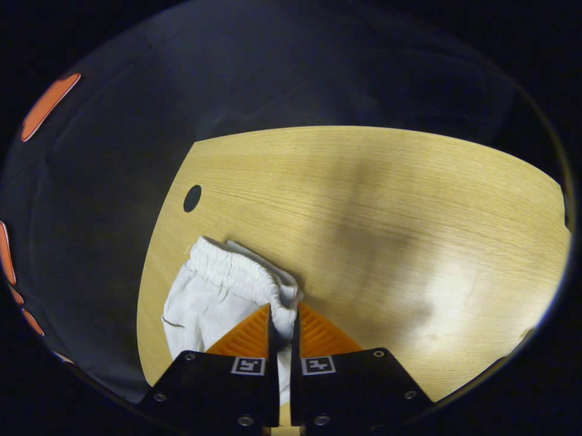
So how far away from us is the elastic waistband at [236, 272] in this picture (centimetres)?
17.1 cm
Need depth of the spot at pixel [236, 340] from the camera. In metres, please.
0.077 m
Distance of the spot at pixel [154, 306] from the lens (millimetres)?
260 mm
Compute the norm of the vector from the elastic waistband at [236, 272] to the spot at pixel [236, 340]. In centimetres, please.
9.7 cm
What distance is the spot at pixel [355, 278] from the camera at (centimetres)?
14.0 cm
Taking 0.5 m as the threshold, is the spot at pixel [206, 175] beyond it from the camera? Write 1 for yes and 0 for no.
0
